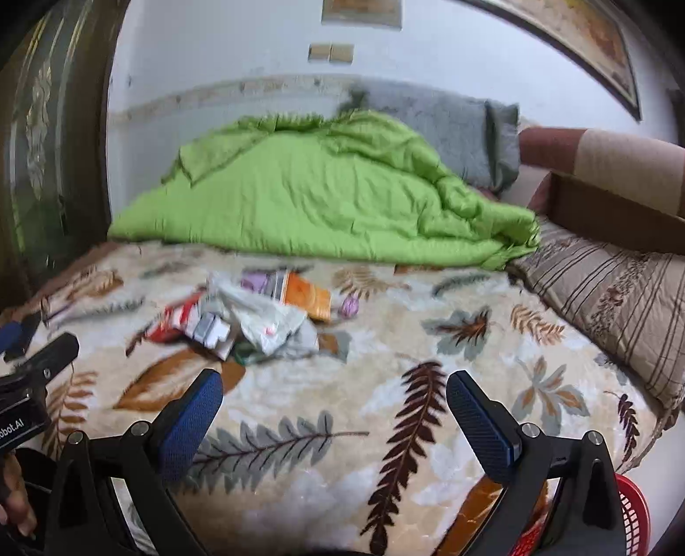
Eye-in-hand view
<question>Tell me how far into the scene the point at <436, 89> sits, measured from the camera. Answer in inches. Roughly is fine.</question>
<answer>Around 33 in.</answer>
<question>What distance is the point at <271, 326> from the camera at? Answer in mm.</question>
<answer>Roughly 277 mm.</answer>
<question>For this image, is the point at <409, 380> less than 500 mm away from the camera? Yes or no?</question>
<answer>yes</answer>
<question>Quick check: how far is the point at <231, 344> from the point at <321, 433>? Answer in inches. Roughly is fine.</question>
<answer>Close to 5 in.</answer>
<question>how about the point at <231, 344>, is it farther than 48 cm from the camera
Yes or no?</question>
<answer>no</answer>
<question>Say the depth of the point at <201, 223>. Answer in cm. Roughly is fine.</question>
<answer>Its depth is about 62 cm.</answer>
